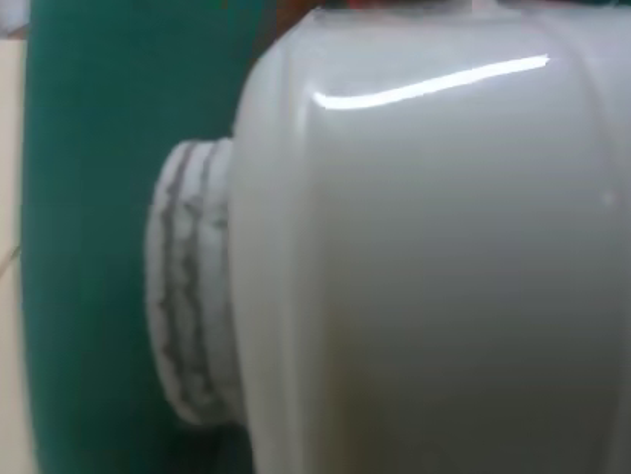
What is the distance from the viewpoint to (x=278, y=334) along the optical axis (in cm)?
5.0

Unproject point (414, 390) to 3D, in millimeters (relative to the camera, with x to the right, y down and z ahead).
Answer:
(8, 13, 49)

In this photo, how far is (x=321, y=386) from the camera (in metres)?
0.049

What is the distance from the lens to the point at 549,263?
0.049 m

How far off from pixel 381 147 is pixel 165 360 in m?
0.029

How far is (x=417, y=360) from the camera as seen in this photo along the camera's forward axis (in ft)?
0.160

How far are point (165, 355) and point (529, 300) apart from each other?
1.33 inches

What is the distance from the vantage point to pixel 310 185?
1.96 inches

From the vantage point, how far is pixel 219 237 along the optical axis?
0.056 meters

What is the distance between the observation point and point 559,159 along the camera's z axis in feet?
0.167

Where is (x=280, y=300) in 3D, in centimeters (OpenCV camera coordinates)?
(-0.3, 0.5, 4.9)

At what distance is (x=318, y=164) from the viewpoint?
0.050 metres
